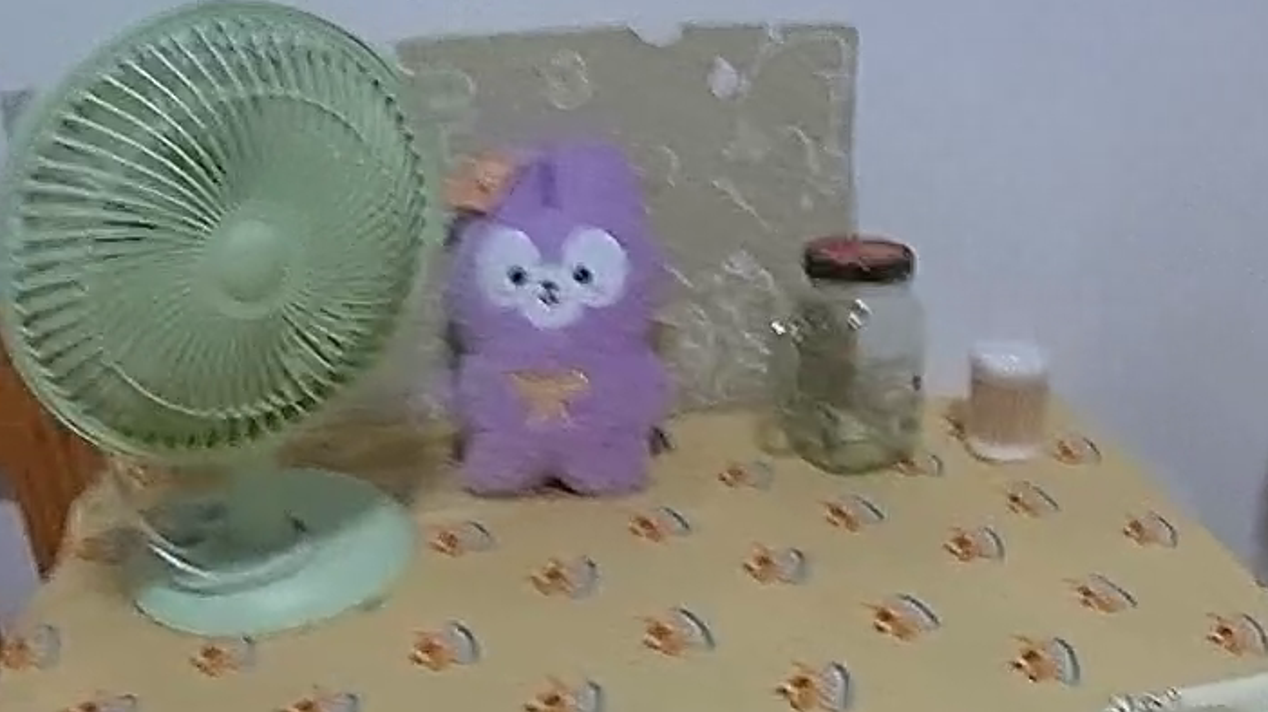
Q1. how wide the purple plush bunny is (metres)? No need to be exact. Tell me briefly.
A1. 0.12 m wide.

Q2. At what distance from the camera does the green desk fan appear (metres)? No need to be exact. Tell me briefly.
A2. Maybe 0.46 m.

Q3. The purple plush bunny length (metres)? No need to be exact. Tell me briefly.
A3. close to 0.22 m

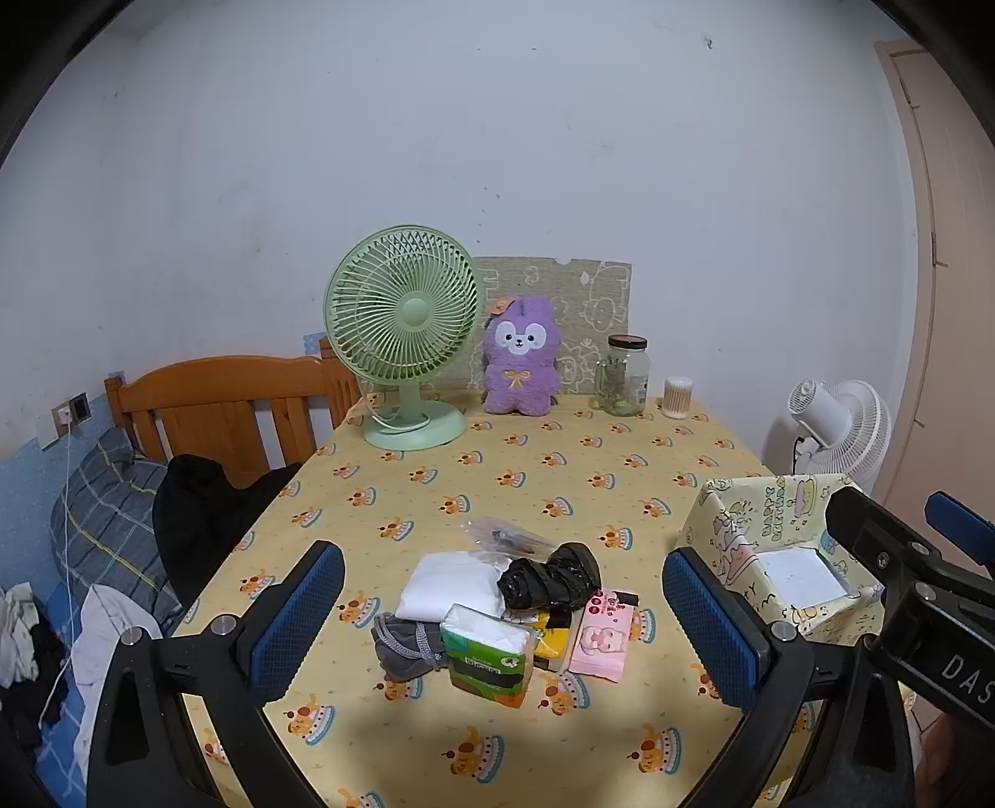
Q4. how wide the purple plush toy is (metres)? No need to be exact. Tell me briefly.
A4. 0.13 m wide.

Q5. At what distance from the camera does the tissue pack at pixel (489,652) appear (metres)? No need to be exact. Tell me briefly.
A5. Maybe 0.20 m.

